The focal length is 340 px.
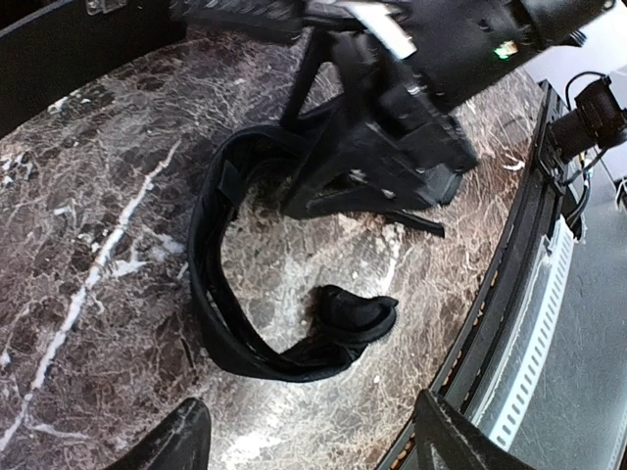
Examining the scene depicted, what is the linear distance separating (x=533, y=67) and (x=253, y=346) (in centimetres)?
69.7

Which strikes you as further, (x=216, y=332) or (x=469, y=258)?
(x=469, y=258)

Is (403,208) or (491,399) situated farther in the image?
(491,399)

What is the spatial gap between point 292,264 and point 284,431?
102mm

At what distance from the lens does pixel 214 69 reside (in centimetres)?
22.8

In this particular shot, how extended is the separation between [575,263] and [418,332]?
0.29m

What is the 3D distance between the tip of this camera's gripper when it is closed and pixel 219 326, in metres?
0.09

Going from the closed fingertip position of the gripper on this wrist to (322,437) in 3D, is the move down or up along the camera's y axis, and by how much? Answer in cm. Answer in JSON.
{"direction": "down", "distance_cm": 6.9}

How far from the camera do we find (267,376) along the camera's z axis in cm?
16.1

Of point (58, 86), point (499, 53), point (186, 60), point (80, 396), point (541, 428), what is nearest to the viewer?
point (499, 53)

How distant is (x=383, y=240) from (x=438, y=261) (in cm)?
5.3

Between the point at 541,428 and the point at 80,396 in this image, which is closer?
the point at 80,396

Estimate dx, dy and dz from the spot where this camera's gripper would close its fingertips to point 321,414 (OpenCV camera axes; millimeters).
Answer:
(8, 55, 93)

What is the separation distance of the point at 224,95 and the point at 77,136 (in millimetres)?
108

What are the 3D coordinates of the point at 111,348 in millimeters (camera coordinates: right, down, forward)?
(-105, 61, 155)

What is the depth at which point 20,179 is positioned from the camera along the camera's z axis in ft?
0.51

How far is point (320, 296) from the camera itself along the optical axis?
0.681 ft

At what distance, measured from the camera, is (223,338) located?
0.531ft

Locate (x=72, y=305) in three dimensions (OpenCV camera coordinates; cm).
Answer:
(-12.8, 3.8, 15.3)

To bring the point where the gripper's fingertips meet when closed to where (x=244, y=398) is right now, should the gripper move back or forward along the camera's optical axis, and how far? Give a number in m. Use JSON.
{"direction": "forward", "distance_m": 0.081}

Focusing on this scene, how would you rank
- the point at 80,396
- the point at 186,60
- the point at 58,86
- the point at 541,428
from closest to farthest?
the point at 80,396 → the point at 58,86 → the point at 186,60 → the point at 541,428

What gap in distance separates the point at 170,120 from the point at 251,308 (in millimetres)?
133

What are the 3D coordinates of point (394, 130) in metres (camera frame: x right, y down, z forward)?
(0.035, -0.041, 0.125)

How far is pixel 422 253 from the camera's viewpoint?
0.808 ft

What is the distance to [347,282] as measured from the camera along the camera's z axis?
0.22m

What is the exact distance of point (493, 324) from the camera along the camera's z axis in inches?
10.06

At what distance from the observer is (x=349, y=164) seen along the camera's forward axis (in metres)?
0.13
